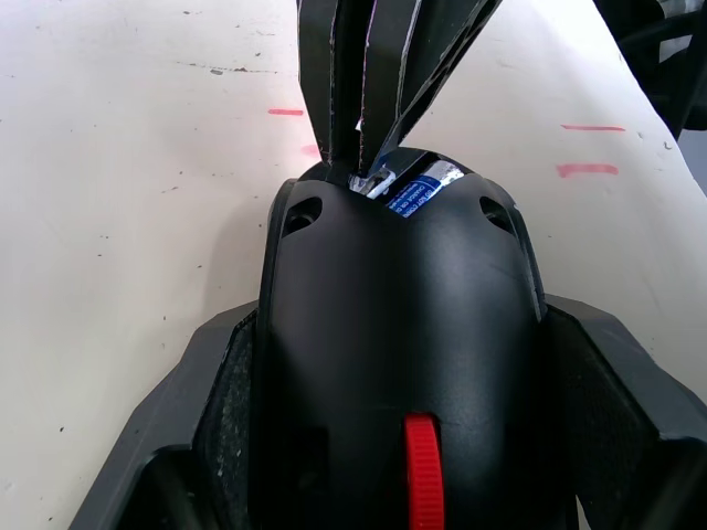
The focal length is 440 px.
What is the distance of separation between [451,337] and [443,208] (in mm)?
29

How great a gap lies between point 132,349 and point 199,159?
5.8 centimetres

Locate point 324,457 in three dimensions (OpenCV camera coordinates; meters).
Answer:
(-0.004, 0.029, 0.065)

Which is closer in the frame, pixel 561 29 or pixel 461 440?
pixel 461 440

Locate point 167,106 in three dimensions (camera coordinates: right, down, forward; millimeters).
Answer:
(-58, -50, 135)

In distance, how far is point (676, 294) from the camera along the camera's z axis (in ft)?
0.375

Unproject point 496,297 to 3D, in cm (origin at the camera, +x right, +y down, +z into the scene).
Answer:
(2.8, 0.6, 8.5)

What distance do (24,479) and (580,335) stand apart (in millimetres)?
101

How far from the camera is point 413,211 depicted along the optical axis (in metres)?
0.090

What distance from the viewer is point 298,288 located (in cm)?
7.9

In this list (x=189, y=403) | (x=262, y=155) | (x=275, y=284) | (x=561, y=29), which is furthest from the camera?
(x=561, y=29)

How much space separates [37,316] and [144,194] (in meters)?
0.039

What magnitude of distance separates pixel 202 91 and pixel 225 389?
0.366 ft

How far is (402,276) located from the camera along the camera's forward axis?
0.268 feet

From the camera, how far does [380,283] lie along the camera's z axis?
8.0 cm

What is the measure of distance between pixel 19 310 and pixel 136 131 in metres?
0.060

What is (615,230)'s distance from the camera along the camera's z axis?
12.5 cm

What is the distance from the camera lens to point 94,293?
0.332ft

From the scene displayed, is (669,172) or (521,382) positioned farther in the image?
(669,172)

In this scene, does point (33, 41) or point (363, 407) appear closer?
point (363, 407)

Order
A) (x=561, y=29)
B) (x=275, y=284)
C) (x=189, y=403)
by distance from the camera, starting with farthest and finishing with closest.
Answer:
1. (x=561, y=29)
2. (x=275, y=284)
3. (x=189, y=403)

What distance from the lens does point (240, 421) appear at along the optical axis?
0.068 metres

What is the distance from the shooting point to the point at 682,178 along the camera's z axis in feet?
0.455
